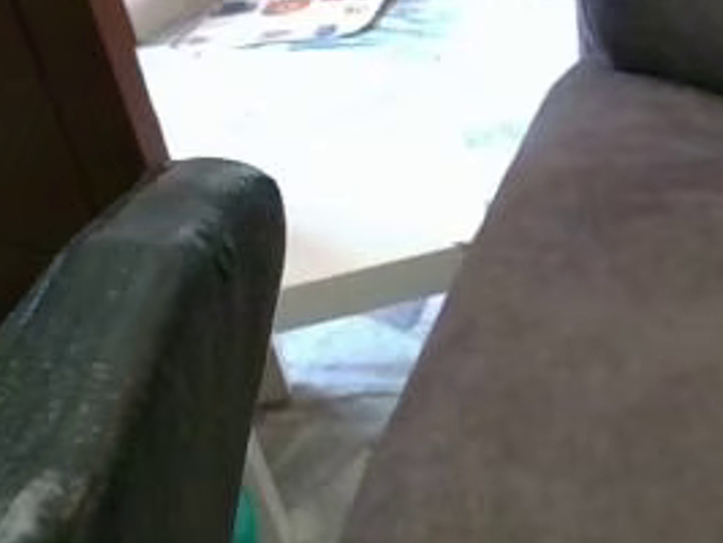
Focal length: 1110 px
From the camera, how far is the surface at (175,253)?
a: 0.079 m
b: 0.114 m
a
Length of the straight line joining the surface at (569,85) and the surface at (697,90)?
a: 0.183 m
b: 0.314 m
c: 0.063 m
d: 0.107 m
d
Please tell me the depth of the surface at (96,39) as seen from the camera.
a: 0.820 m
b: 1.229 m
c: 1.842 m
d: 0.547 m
b
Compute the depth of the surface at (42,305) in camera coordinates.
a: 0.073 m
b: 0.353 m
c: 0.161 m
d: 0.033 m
a
